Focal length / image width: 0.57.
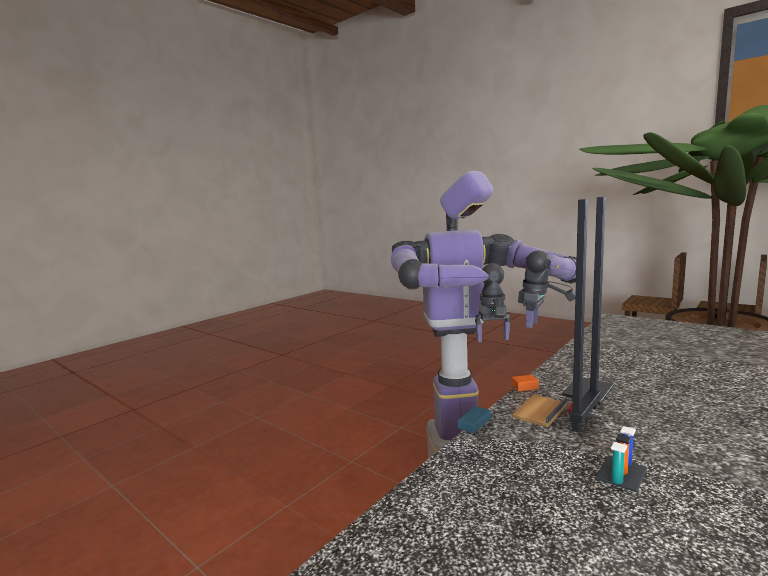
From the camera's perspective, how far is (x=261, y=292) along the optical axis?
7176 mm

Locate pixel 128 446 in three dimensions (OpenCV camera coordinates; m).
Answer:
(-1.767, 1.096, 3.093)

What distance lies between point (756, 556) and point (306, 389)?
3.402 meters

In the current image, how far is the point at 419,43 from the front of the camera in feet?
19.819

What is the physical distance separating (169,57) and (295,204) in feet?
8.811

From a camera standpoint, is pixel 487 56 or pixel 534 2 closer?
pixel 534 2

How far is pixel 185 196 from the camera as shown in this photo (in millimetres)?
6107

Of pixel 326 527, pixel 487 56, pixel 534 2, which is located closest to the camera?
pixel 326 527

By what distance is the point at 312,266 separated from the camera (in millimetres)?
7951

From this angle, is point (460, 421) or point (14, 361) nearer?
point (460, 421)

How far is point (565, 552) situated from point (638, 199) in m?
4.822

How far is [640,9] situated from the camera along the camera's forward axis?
14.490ft

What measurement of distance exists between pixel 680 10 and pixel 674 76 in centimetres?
57.8

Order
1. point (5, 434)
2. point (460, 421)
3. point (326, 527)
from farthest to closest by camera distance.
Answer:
point (5, 434) > point (326, 527) > point (460, 421)

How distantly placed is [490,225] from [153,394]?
4.312 metres

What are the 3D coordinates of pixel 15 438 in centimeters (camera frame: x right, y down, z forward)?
(-271.8, 111.0, 330.0)

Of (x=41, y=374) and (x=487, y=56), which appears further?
(x=487, y=56)

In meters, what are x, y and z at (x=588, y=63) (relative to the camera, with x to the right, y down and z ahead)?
(2.192, -2.406, 4.795)

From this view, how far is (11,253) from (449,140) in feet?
17.231

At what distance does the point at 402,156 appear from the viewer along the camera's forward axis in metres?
6.564

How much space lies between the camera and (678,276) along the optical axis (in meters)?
3.737

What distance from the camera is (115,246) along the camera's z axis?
5496mm

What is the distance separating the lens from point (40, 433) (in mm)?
3354
